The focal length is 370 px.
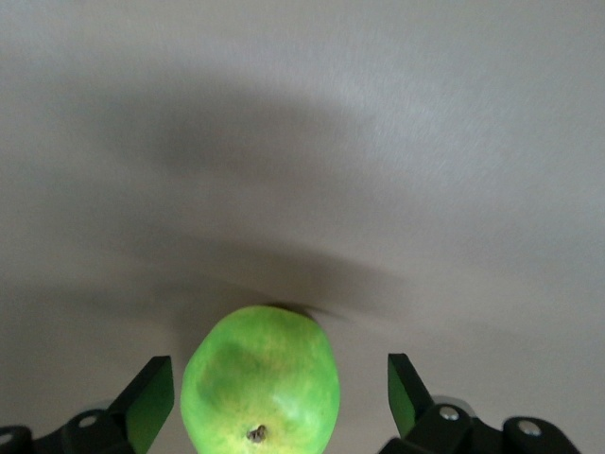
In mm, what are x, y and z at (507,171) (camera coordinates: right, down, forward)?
(104, -29, 186)

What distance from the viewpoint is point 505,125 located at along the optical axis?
18.0 cm

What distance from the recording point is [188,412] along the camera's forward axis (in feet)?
0.527

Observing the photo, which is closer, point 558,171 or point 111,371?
point 558,171

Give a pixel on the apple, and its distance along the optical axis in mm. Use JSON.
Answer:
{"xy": [260, 383], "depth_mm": 153}

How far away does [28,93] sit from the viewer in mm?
181

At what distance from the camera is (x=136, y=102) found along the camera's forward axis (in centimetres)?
18.1

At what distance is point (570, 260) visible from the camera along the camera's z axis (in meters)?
0.199

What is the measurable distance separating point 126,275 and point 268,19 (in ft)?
0.512

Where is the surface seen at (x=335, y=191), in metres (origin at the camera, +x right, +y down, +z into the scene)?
(0.016, -0.019, 0.192)

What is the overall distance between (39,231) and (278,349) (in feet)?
0.496

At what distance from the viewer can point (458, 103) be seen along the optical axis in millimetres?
178

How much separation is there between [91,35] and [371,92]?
0.137 m

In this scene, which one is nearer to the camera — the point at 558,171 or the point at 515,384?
the point at 558,171

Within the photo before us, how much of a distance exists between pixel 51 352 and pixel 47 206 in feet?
0.309

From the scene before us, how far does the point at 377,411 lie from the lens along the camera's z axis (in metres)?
0.232

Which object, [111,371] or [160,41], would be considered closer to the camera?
[160,41]

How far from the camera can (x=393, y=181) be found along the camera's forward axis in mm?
189
